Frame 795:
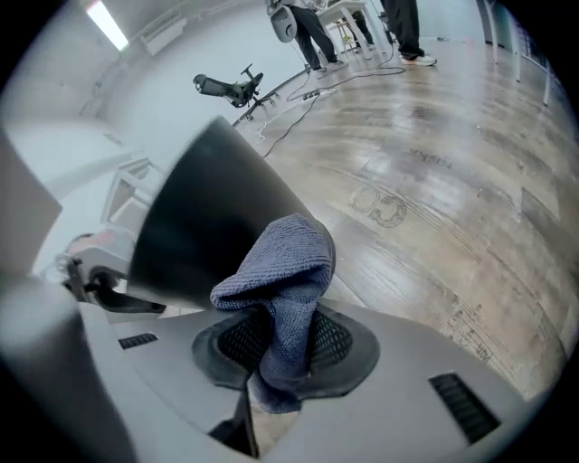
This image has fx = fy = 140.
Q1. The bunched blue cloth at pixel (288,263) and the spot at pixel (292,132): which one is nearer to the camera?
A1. The bunched blue cloth at pixel (288,263)

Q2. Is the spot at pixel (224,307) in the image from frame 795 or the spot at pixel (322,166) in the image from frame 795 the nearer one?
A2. The spot at pixel (224,307) in the image from frame 795

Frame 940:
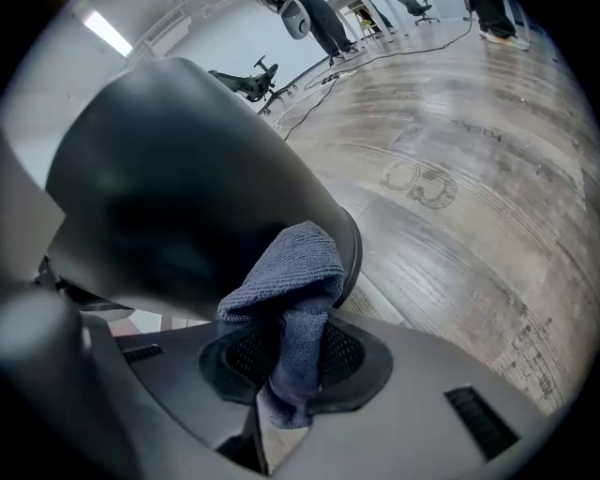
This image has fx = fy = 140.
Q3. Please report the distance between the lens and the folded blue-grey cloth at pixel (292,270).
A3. 71 millimeters

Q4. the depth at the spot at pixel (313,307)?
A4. 84 millimeters

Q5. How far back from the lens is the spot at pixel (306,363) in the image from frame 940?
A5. 80 millimeters

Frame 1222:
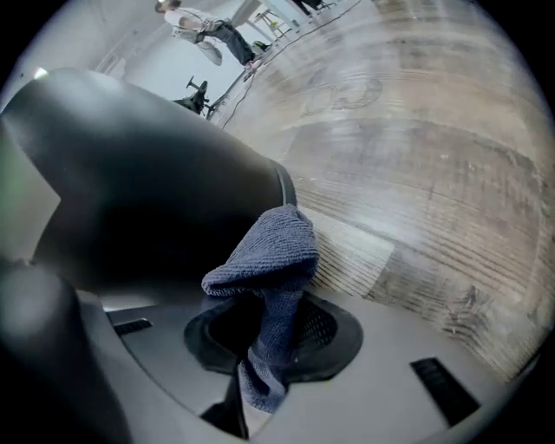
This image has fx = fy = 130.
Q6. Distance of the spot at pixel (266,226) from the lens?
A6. 81 millimeters

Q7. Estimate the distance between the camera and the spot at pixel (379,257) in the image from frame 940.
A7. 166 millimeters

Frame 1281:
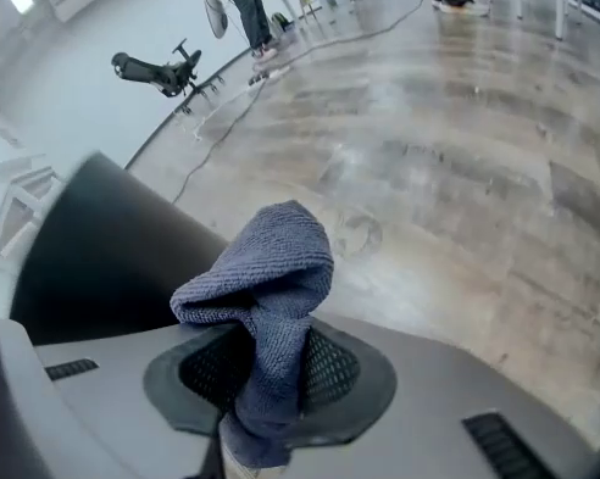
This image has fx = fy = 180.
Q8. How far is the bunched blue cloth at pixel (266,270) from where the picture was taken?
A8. 71 millimeters

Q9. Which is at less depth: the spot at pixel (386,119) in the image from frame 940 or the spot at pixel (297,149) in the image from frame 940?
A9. The spot at pixel (386,119) in the image from frame 940

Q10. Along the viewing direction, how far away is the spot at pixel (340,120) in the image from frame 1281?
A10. 366 millimeters

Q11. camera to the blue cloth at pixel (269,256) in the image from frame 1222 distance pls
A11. 70 millimeters

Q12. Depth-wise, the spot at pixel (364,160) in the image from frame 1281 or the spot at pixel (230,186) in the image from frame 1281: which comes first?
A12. The spot at pixel (364,160) in the image from frame 1281

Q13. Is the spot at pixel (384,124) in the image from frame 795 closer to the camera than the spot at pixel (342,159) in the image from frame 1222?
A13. No

